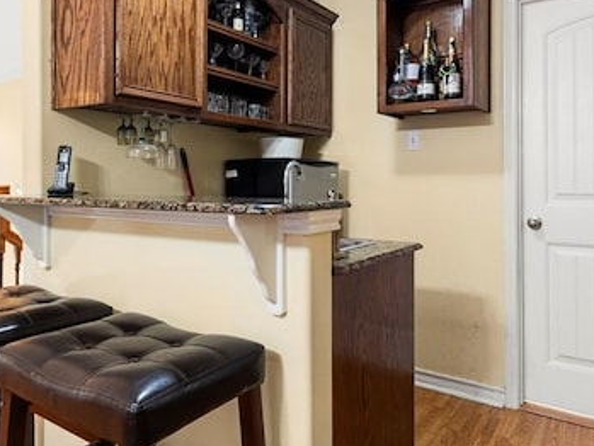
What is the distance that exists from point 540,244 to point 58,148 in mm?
2141

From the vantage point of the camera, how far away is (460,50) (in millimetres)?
2428

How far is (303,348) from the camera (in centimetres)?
122

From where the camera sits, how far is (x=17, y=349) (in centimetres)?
112

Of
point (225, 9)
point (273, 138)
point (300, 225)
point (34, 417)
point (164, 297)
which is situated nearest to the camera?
point (300, 225)

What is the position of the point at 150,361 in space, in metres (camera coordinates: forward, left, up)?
(1.04, 0.29, -0.27)

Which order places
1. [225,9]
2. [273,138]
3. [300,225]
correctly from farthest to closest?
1. [273,138]
2. [225,9]
3. [300,225]

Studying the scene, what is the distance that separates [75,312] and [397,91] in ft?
5.84

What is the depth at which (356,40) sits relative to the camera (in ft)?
9.21

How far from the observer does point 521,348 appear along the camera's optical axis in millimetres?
2467

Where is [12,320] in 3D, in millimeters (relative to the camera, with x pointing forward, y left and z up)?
(1319, 726, -244)

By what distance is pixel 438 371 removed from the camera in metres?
2.68

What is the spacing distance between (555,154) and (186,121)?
5.67ft

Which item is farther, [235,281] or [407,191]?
[407,191]

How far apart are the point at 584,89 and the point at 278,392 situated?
1.93m

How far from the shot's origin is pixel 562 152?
2.28 metres

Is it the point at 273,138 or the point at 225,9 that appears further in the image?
the point at 273,138

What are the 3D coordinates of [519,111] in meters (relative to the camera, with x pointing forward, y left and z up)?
(2.35, -1.07, 0.54)

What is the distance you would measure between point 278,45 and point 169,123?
72cm

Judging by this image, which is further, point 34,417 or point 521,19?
point 521,19

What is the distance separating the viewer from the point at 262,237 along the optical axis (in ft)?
3.96

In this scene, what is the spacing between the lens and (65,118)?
6.15 feet

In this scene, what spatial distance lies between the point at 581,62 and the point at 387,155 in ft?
3.38
